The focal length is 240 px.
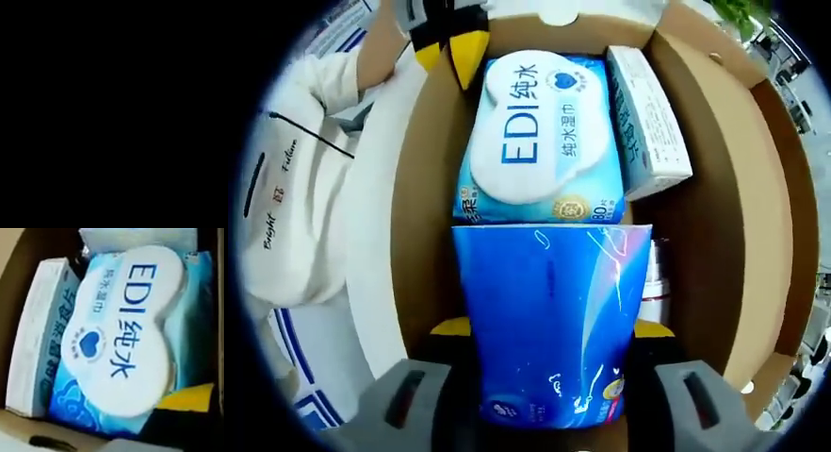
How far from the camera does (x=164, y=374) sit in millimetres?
122

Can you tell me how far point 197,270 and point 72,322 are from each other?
92 millimetres

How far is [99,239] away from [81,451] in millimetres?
149

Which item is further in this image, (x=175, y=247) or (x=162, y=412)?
(x=175, y=247)

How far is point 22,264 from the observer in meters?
0.182

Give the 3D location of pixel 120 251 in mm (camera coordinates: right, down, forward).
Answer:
(5, -69, 180)

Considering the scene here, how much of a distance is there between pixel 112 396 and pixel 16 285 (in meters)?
0.115

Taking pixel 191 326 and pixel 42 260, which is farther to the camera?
pixel 42 260

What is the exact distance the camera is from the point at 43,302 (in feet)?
0.570

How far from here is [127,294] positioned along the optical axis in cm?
14.8

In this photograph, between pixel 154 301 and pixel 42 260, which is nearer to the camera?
pixel 154 301

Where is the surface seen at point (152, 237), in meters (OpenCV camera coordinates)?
(0.027, -0.074, 0.161)

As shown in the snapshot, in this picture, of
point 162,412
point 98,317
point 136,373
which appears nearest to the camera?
point 162,412

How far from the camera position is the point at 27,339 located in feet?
0.554

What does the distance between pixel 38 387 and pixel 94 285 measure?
80mm

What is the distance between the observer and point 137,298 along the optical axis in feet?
0.471

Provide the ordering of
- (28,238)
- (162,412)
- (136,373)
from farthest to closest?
(28,238) > (136,373) > (162,412)

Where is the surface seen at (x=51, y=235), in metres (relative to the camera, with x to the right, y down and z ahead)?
(-0.064, -0.090, 0.206)

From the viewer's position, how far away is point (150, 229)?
0.512 feet

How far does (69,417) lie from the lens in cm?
15.4

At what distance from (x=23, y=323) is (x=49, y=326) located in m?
0.024

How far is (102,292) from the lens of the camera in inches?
6.20

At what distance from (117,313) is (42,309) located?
0.062 m
